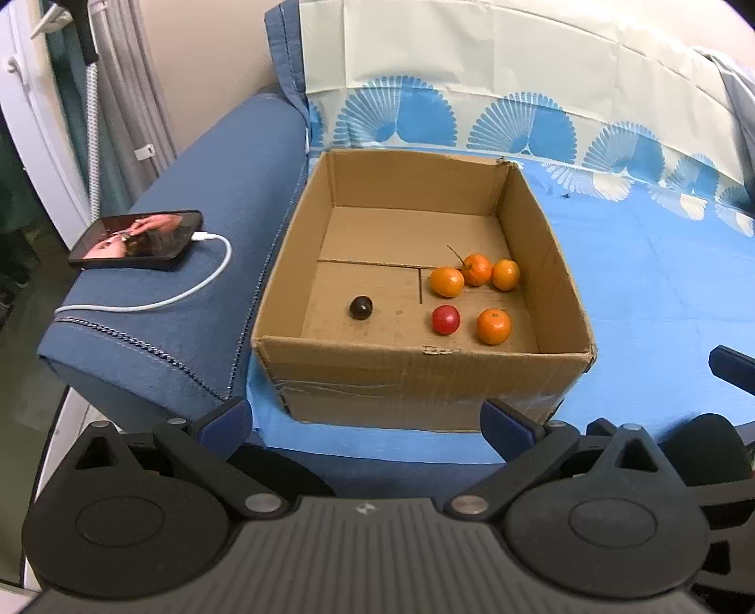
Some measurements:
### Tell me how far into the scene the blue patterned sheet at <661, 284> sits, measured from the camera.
~18 in

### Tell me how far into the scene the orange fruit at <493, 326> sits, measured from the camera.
~14 in

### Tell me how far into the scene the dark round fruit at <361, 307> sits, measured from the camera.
~15 in

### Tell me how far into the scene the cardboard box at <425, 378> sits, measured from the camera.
~11 in

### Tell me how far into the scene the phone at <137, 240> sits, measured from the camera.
~11 in

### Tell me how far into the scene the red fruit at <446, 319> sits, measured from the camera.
~14 in

